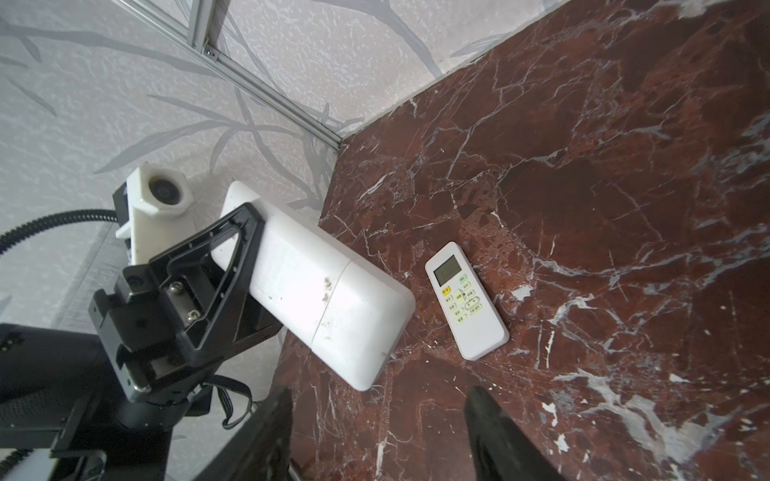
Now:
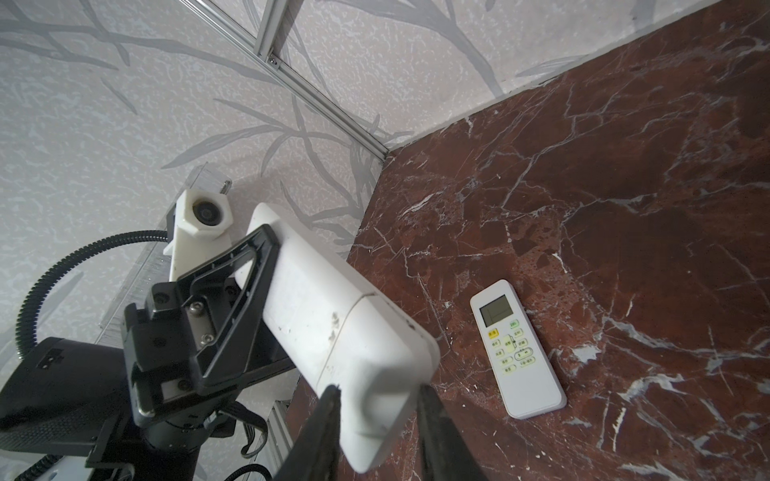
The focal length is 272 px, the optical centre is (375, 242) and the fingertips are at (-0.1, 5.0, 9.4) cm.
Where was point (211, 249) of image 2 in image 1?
[173, 230]
